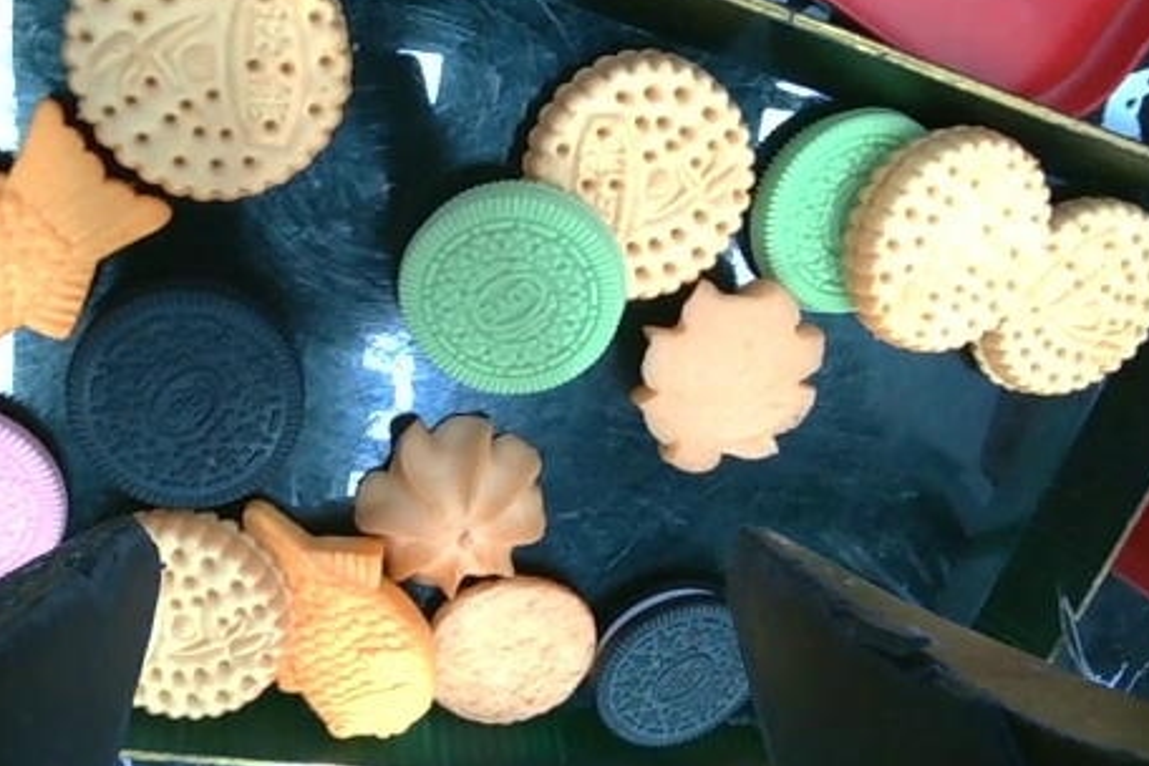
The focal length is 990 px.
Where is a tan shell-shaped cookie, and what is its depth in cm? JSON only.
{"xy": [1092, 306], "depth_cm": 22.8}
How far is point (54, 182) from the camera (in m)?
0.17
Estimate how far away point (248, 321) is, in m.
0.18
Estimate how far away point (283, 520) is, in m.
0.21
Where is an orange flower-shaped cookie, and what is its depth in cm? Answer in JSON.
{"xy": [721, 374], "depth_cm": 21.0}
